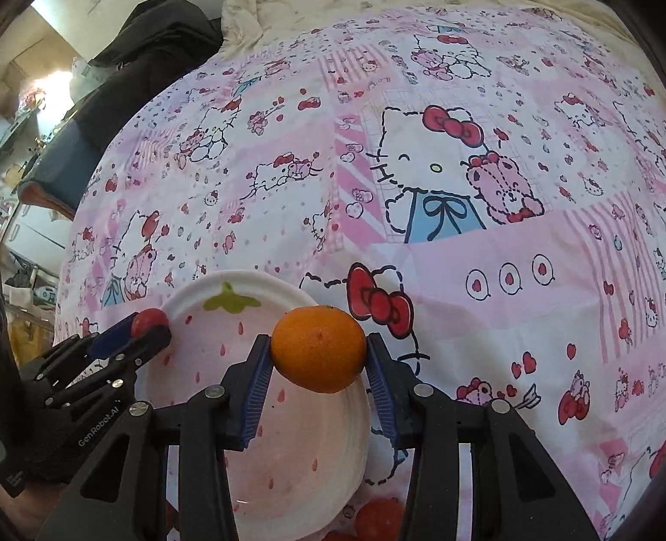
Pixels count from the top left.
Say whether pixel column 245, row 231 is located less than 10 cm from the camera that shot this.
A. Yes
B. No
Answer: B
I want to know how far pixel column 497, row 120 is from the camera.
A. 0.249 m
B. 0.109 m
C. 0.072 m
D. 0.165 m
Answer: D
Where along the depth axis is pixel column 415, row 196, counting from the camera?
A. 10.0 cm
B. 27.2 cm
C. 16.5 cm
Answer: C
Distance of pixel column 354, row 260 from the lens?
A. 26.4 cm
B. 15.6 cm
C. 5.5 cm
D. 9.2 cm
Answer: B
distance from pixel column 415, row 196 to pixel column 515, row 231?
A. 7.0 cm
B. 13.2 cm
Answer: A
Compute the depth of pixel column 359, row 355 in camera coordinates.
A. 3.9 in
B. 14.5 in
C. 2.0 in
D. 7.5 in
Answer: A
